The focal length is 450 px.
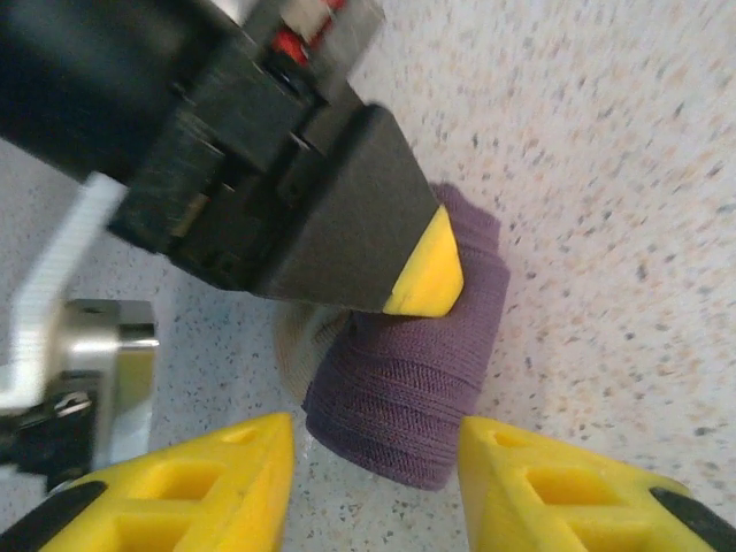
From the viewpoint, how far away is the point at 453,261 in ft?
0.47

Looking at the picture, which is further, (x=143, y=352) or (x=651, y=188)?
(x=651, y=188)

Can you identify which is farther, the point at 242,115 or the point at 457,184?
the point at 457,184

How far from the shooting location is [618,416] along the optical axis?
6.00 inches

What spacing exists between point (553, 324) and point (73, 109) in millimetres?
159

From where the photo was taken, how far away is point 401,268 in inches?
4.98

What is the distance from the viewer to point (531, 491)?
62 mm

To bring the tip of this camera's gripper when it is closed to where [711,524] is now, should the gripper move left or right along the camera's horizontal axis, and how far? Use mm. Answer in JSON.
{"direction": "right", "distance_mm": 41}

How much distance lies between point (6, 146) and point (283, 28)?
1.396ft

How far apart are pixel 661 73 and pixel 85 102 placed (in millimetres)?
191

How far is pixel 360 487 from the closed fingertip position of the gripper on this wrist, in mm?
109

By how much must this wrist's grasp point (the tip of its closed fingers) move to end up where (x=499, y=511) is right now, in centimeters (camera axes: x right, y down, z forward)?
(1.8, 0.0, -2.9)

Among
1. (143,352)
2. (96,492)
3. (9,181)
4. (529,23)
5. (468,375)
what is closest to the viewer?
(96,492)

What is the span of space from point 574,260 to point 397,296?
0.08 m

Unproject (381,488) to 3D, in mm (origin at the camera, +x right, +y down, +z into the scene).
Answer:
(5, 88, 184)

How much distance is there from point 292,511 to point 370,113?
17.3 centimetres

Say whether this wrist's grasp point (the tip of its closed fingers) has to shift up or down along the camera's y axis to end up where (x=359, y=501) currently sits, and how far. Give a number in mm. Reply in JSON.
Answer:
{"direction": "down", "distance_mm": 61}

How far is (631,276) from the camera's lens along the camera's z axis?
159mm

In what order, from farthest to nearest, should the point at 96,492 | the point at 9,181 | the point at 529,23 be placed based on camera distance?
the point at 9,181 > the point at 529,23 > the point at 96,492

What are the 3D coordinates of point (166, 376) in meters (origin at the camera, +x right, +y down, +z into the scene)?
(-0.112, 0.056, 0.248)

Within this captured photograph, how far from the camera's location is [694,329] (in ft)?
0.48

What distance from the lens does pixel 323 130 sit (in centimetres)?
11.1

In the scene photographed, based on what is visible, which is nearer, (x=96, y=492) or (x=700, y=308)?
(x=96, y=492)

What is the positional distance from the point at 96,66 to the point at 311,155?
1.88 inches

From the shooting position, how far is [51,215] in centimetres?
33.1

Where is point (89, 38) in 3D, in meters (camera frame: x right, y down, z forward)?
(-0.052, -0.044, 0.082)

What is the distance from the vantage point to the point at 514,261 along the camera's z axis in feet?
0.58
